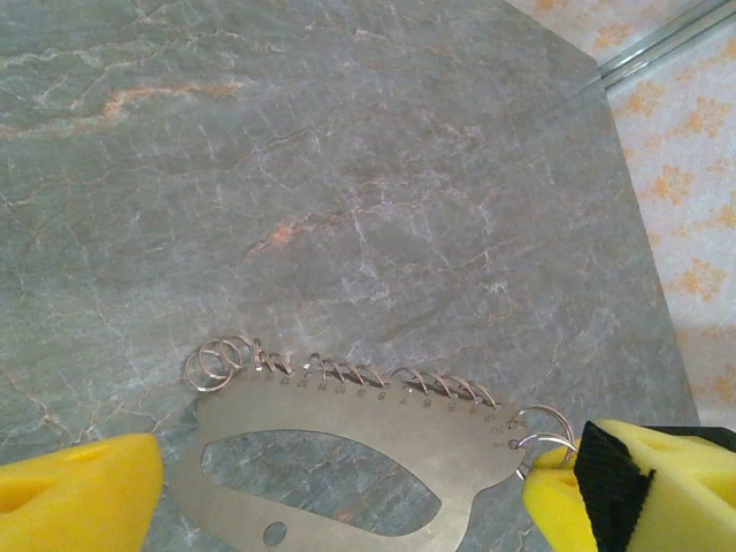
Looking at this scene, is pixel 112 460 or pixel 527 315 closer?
pixel 112 460

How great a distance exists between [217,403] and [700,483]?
0.688ft

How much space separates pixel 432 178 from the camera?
381 mm

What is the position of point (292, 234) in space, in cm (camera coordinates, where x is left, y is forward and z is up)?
(4.4, 28.5, 2.7)

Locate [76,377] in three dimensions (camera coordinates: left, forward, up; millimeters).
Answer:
(127, 199, -45)

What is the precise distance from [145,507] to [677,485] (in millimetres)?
93

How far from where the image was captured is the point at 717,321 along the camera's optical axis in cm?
58.9

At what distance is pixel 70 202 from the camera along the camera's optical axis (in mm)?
216

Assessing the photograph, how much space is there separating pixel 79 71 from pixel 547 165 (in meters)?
0.447

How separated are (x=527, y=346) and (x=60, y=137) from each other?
1.196ft

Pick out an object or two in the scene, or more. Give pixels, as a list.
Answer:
- keyring (345, 420)

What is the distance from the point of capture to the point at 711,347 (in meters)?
0.592

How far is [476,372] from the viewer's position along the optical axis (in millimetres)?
349

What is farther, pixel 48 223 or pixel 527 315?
pixel 527 315

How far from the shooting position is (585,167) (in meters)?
0.563

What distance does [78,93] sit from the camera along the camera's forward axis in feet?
0.761

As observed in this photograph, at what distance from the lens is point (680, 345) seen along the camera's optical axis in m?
0.618

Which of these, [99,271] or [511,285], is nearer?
[99,271]
